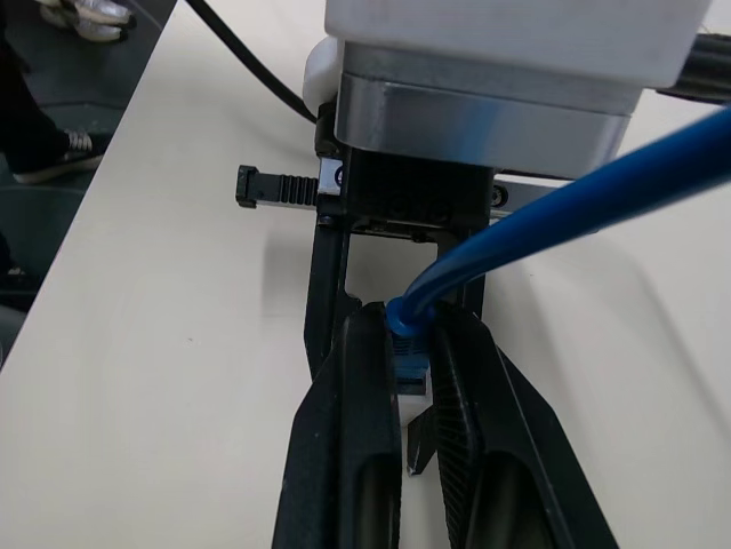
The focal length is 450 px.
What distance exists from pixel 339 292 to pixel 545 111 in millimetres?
70

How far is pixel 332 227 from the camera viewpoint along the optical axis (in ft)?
0.394

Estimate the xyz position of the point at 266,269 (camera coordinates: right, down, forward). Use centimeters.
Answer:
(-3.6, -0.4, 17.1)

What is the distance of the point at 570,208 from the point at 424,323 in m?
0.041

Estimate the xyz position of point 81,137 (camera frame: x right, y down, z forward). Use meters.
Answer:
(-0.644, -0.326, 1.029)

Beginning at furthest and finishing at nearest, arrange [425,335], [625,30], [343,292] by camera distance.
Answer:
1. [343,292]
2. [425,335]
3. [625,30]

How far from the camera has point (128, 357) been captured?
150 millimetres

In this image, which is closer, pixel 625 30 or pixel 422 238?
pixel 625 30

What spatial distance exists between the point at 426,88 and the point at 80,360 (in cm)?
14.2

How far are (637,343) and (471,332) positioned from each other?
0.132 metres

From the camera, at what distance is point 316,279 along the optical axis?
0.122m

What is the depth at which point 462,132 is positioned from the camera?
0.227 ft

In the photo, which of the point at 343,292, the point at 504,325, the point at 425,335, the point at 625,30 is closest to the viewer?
the point at 625,30

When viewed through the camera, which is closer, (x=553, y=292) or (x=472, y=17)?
(x=472, y=17)

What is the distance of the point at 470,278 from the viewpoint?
0.065 m

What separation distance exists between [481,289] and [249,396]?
3.15 inches

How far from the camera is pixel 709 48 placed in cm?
6.9

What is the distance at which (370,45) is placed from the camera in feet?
0.200

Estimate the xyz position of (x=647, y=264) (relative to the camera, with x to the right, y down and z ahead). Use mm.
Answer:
(125, -6, 197)

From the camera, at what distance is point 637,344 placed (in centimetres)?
17.5

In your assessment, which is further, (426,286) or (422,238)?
(422,238)

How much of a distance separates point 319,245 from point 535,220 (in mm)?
76

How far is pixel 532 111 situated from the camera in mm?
67
